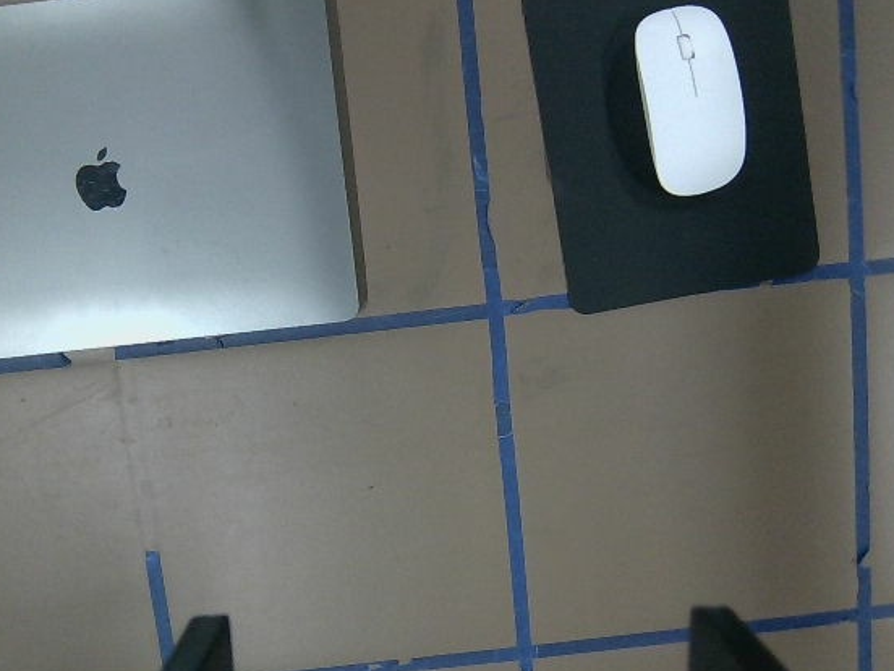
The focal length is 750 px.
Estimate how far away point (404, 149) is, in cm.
47.6
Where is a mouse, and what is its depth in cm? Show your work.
Pixel: (693, 106)
Endpoints: (676, 7), (709, 192)
Span in pixels = sqrt((709 - 676)^2 + (192 - 7)^2) = 188 px
Physical span ≈ 11.3 cm
Distance from the camera = focal length * physical span / span in pixels = 750 * 11.3 / 188 = 45.1 cm
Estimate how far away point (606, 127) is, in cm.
47.7
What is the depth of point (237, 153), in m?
0.47
